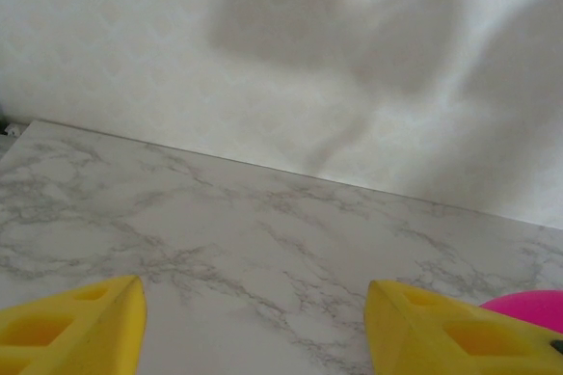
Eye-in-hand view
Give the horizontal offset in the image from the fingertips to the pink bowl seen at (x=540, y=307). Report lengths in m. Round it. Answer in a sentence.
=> In the left-right direction, the pink bowl seen at (x=540, y=307) is displaced from the claw by 0.14 metres to the right.
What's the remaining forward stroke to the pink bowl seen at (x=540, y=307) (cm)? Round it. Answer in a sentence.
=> For the fingertips to be even with the pink bowl seen at (x=540, y=307), the arm must advance 7 centimetres.
